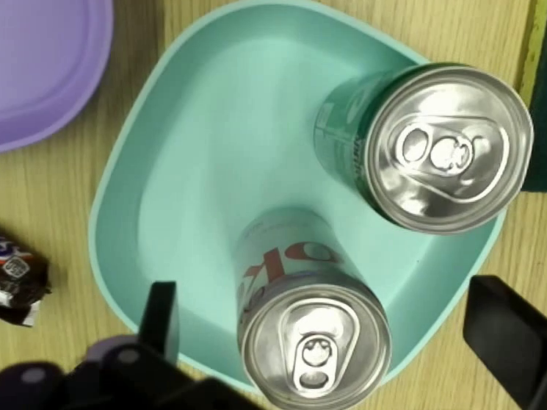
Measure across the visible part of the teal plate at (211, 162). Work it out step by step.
Actual size ≈ 18.5 cm
Edges: (132, 109), (459, 298)
Size in the image = √((459 − 132)² + (298 − 109)²) = 378 px
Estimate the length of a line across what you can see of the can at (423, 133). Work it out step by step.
Actual size ≈ 5.3 cm
Edges: (423, 65), (423, 231)
Size in the image = 231 − 65 = 166 px
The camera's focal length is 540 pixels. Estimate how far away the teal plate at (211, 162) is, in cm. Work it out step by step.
Depth = focal length × actual size ÷ size in the image = 540 × 18.5 ÷ 378 = 26.4 cm
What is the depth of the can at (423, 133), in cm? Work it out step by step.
Depth = focal length × actual size ÷ size in the image = 540 × 5.3 ÷ 166 = 17.2 cm
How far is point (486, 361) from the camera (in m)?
0.151
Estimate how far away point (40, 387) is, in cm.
10.4
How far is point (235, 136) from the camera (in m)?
0.277
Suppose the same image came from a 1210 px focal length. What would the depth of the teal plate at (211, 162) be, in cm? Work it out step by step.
Depth = focal length × actual size ÷ size in the image = 1210 × 18.5 ÷ 378 = 59.2 cm
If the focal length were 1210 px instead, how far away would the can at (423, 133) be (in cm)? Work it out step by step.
Depth = focal length × actual size ÷ size in the image = 1210 × 5.3 ÷ 166 = 38.6 cm
